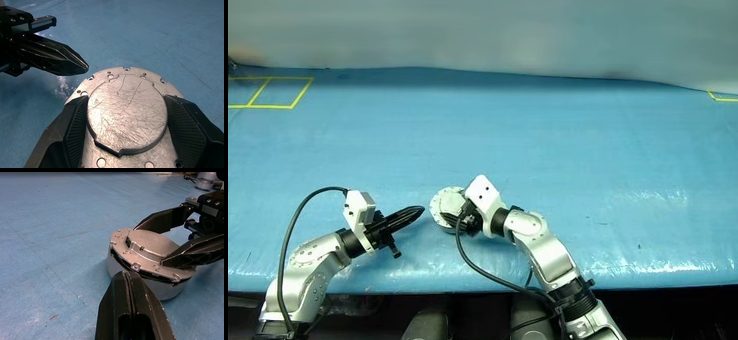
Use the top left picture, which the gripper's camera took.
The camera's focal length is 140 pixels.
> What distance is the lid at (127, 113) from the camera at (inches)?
about 3.6 in
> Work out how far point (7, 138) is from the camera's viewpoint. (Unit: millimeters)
about 135 mm
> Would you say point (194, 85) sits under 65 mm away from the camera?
no
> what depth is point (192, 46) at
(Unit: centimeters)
about 20.2 cm
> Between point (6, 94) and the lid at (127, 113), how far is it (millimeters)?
about 170 mm
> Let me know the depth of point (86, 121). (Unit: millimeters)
about 90 mm
